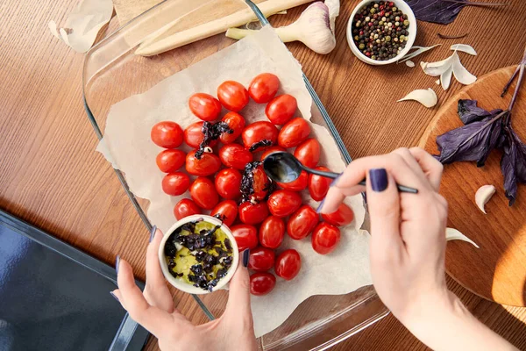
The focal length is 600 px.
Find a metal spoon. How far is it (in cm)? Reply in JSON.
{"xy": [293, 170], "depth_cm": 53.9}
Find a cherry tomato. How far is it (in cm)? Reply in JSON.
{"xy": [259, 135], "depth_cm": 58.5}
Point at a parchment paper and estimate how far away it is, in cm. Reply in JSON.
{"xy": [174, 106], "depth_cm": 60.3}
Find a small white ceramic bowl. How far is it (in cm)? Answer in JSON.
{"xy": [183, 283], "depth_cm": 51.7}
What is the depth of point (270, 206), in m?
0.593
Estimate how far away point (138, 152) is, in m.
0.598
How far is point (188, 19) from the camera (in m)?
0.606
